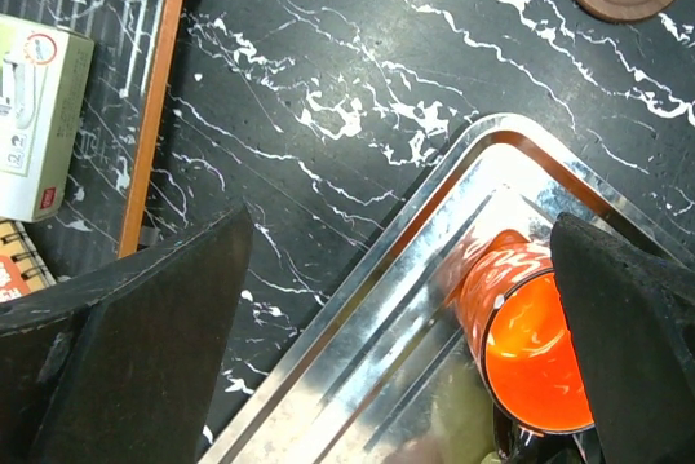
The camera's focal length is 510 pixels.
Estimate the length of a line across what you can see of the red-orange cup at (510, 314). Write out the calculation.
Real size ~ 12.1 cm
Edges: (492, 241), (541, 433)
Apparent size = sqrt((541 - 492)**2 + (433 - 241)**2) = 198 px
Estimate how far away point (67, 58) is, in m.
0.28
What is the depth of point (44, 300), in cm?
8.0
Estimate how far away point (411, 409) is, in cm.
34.6
